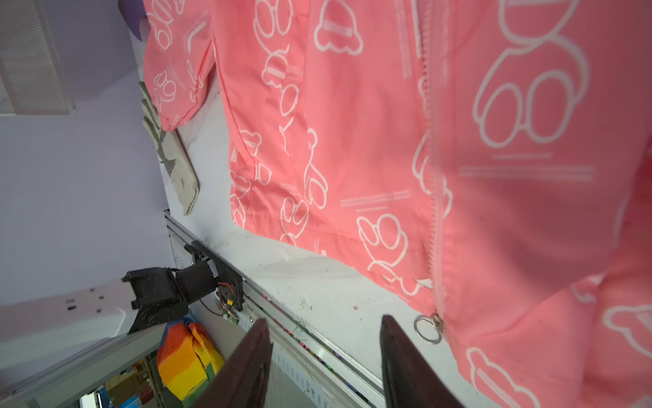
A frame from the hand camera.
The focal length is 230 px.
How far does the camera sit from the surface at (423,351), in centimeters?
Answer: About 19.0 cm
Can you tell me which is farther away, the surface at (474,259) or the surface at (59,300)?
Answer: The surface at (59,300)
Distance, the surface at (423,351) to the surface at (401,348), in centimeters?
Answer: About 14.8 cm
Kindly provide the distance between the surface at (211,344) and the surface at (289,289). (Unit: centimeters)
Answer: About 50.7 cm
Which is closer to where the photo was taken from, the surface at (211,344) or the surface at (289,289)?
Answer: The surface at (289,289)
